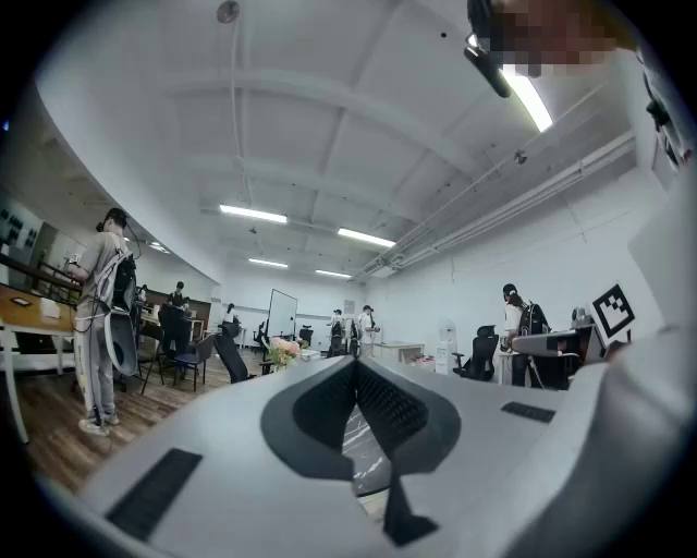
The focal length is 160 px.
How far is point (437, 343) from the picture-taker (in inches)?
127.36

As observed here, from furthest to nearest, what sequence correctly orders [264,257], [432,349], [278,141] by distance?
[264,257], [432,349], [278,141]

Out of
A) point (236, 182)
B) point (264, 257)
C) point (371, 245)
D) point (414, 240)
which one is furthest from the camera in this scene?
point (264, 257)

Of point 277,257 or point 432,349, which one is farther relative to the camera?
point 277,257

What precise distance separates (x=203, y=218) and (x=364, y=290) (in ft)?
19.757

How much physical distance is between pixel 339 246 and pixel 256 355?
4.060m

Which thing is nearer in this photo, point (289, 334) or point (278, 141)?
point (278, 141)

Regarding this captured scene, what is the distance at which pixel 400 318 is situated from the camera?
4554 millimetres

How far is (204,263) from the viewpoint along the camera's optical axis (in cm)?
365.5

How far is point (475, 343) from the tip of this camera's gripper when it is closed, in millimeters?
2726

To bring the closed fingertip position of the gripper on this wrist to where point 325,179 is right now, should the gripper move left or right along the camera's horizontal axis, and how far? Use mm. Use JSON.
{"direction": "left", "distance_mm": 509}

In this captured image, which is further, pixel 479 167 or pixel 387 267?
pixel 387 267

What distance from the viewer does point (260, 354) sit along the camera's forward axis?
14.006 feet

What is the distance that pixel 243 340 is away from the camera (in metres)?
4.781

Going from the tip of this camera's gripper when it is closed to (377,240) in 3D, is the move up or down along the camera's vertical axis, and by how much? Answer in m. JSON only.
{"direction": "up", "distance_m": 0.776}

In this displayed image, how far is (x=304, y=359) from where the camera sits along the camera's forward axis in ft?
6.163

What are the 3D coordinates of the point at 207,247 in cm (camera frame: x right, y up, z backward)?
(-409.6, 81.3, -373.3)

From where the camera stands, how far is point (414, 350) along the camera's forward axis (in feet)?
12.519

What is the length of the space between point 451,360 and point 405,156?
3766 mm

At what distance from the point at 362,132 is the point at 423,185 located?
1.578 meters

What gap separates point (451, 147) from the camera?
6.391 ft

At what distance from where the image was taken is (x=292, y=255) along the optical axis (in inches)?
207.34

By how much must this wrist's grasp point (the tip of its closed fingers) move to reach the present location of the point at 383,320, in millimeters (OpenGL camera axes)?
(1054, -1425, -5173)

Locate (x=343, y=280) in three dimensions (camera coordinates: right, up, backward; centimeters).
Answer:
(-33.4, -16.4, -656.6)

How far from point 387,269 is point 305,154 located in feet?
12.074

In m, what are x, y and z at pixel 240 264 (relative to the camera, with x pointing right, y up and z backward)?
(-4.089, 0.450, -5.317)

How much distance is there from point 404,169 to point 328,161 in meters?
1.364
